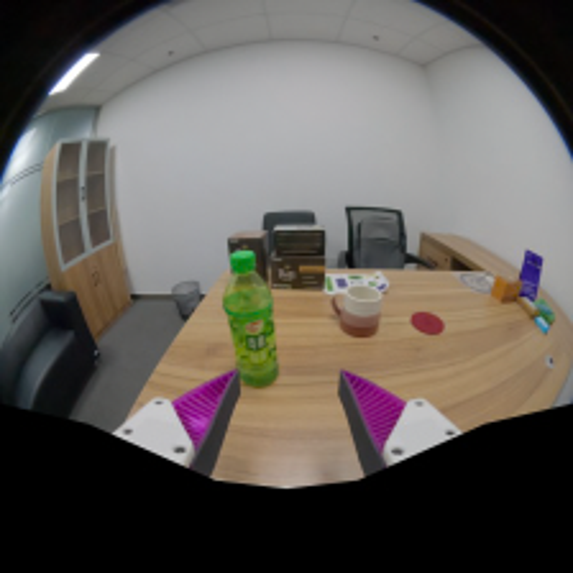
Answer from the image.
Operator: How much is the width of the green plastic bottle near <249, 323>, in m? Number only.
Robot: 0.055
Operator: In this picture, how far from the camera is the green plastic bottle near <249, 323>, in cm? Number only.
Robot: 26.7
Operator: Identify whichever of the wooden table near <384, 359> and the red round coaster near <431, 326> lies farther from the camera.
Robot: red round coaster
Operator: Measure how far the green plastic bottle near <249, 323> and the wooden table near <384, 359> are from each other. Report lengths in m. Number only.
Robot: 0.248
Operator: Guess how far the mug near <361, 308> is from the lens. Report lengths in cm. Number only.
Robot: 39.2
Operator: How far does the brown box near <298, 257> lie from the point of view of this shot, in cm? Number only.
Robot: 56.9
